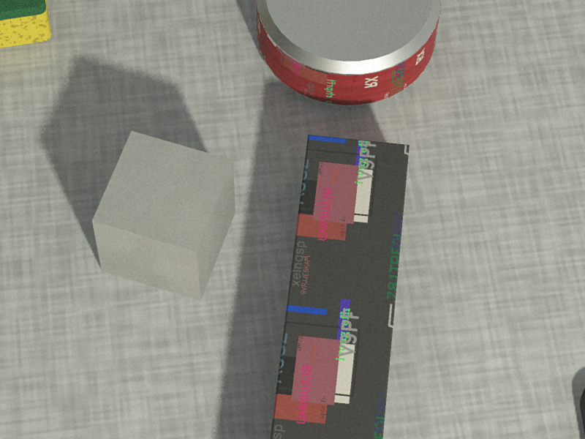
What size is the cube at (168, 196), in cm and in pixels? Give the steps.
True size ≈ 6.4 cm
Endpoints: (143, 283), (184, 146)
Size in the image = √((184 − 143)² + (283 − 146)²) = 143 px
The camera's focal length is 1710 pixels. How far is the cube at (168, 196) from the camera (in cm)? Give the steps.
Depth = focal length × true size / size in the image = 1710 × 6.4 / 143 = 76.5 cm
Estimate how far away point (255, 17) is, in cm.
82.0
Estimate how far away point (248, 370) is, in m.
0.732
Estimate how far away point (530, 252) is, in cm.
76.1
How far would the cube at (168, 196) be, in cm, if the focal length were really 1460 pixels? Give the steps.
Depth = focal length × true size / size in the image = 1460 × 6.4 / 143 = 65.3 cm
